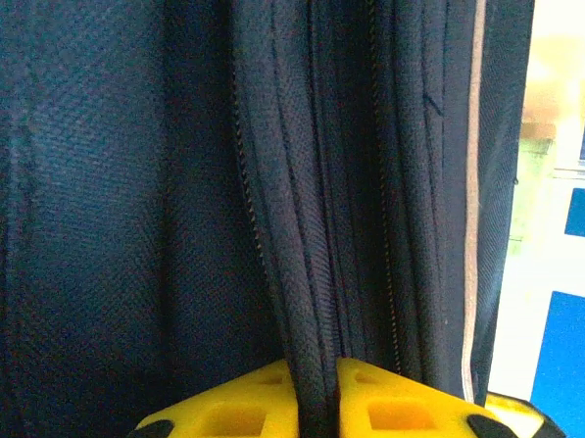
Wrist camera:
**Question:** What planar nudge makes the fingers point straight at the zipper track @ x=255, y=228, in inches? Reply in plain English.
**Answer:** I'd say 0.5in to the left and 1.7in up.

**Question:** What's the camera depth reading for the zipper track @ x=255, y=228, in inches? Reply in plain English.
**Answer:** 2.7in or so.

